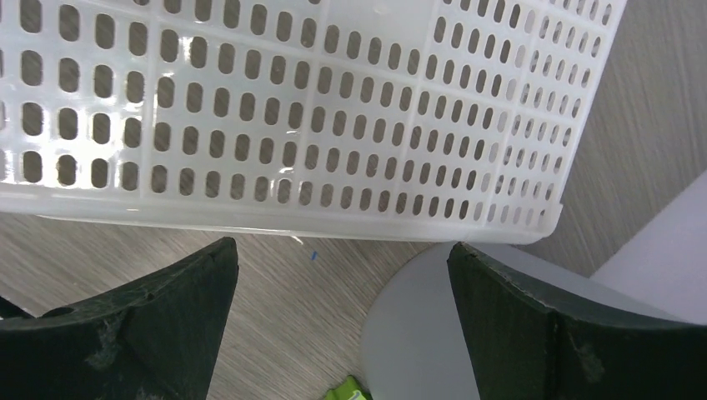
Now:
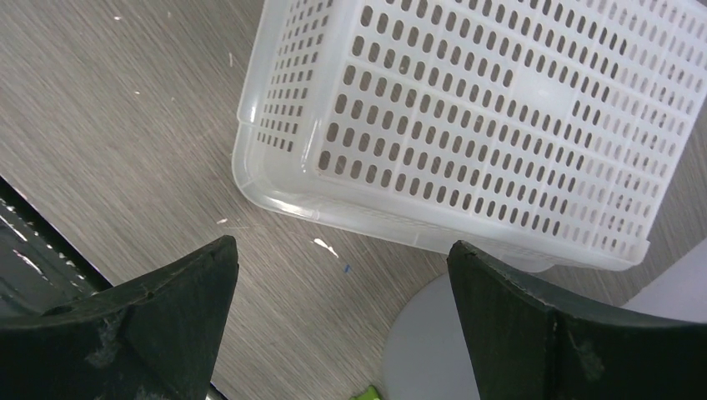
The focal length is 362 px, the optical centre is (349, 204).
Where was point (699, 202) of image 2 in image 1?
[681, 152]
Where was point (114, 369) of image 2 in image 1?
on the gripper
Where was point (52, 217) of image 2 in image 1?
out of view
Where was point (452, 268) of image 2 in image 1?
on the gripper
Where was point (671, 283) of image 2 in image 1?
[650, 238]
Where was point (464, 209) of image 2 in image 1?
[453, 188]
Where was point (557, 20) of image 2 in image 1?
out of view
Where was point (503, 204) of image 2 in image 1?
[499, 178]
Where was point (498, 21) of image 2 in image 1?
out of view
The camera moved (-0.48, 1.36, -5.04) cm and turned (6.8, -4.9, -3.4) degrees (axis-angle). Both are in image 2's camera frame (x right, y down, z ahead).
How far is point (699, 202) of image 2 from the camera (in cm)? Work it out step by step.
Same point in image 1: (681, 152)
Lens distortion: small
With the camera's turn undone = (681, 152) rotated by (-6.8, 4.9, 3.4) degrees = (742, 215)
Parallax in x = 742 - 699 = 43 px
Pixels from centre = 742 - 349 = 393 px
Depth = (focal length * move right - pixels from centre * move ahead) / parallax = (362 * (-0.48) - 393 * (-5.04)) / 43 = (-173.76 - (-1980.72)) / 43 = 1806.96 / 43 = 42.0 cm
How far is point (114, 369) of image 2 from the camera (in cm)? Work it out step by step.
Same point in image 1: it moves with the camera, so can't triangulate
Depth by eye ~ 7.2 cm
